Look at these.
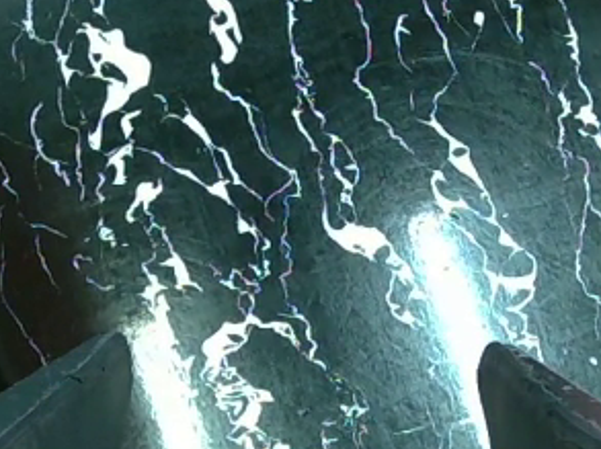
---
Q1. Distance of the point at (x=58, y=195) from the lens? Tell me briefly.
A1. It's about 375 mm away.

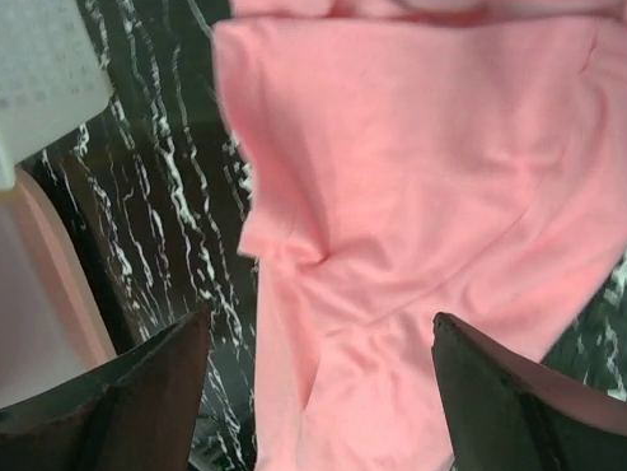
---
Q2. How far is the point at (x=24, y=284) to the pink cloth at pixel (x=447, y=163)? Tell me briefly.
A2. About 746 mm apart.

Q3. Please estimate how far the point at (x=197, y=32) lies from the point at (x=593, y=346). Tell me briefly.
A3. Somewhere around 273 mm.

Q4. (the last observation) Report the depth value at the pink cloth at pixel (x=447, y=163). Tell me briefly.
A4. Estimated at 211 mm.

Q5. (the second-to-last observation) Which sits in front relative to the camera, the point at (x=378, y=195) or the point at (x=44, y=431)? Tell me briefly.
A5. The point at (x=44, y=431), it seems.

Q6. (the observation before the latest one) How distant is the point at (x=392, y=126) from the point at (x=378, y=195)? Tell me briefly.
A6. Best guess: 34 mm.

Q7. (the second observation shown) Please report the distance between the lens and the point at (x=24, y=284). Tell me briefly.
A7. Approximately 758 mm.

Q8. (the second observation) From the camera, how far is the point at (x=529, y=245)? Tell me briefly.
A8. That's 201 mm.

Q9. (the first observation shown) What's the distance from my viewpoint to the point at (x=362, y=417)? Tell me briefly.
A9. Estimated at 378 mm.

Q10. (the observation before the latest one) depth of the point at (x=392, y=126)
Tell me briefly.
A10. About 386 mm.

